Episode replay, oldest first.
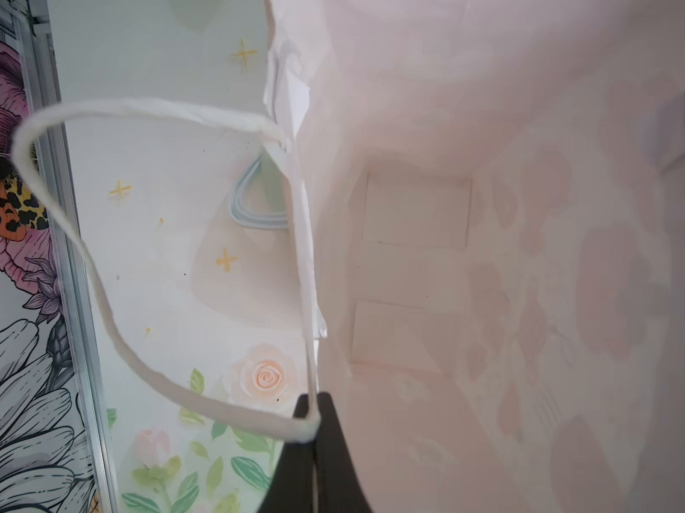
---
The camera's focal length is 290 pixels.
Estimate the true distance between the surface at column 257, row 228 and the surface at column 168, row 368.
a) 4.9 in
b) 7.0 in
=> b
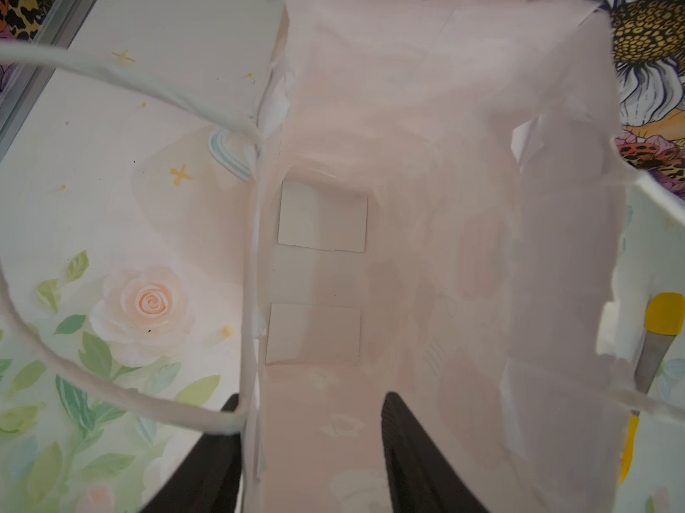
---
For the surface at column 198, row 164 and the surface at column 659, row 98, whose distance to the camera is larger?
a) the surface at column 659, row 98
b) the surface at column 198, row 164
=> a
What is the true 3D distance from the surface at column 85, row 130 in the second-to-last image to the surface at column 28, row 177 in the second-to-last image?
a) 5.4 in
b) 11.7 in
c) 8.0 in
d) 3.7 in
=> d
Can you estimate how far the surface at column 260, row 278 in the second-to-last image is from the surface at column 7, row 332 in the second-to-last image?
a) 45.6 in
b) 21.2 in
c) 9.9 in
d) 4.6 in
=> c
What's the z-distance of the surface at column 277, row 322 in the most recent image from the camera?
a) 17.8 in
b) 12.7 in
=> b
